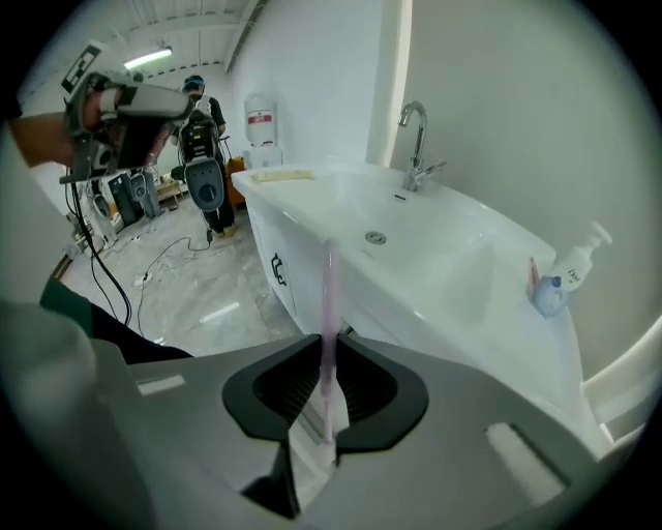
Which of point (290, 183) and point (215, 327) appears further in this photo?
point (215, 327)

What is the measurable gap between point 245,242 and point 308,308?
1309 millimetres

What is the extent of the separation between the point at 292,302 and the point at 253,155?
1.26 metres

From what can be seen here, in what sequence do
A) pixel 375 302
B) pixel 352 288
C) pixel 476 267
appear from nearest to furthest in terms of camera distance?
1. pixel 375 302
2. pixel 352 288
3. pixel 476 267

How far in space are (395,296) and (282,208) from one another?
23.1 centimetres

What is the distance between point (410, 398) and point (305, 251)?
24.4cm

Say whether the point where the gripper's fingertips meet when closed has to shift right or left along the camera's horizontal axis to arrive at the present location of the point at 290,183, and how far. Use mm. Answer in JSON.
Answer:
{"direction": "left", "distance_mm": 141}

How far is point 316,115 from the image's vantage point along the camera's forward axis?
69.7 cm

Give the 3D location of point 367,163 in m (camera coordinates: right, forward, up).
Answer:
(0.155, 0.614, 0.427)

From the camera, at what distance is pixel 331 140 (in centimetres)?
69.8

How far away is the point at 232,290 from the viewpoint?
1.00 m

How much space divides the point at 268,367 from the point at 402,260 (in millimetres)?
420

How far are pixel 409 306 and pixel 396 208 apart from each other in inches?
16.73

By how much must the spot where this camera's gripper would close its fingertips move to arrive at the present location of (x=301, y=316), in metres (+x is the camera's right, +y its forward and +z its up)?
(-0.105, 0.436, -0.150)

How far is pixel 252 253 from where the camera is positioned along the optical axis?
1321 mm

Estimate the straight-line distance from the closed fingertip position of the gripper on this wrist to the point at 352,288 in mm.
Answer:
90

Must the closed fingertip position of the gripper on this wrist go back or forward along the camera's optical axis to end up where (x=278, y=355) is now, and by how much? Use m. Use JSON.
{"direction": "back", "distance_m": 0.033}

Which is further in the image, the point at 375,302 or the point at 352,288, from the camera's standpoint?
the point at 352,288

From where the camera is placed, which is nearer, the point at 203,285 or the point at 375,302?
the point at 375,302

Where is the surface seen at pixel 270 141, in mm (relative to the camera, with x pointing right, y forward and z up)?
(-540, 1119, 1039)

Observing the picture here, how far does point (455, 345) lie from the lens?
4.10 inches

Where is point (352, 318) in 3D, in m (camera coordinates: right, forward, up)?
(0.031, 0.234, -0.090)

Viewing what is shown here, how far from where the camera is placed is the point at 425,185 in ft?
1.50

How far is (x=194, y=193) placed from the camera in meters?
1.03

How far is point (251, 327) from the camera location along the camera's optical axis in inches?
32.48

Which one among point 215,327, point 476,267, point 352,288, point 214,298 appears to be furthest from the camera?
point 214,298

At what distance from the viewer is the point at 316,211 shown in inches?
22.63
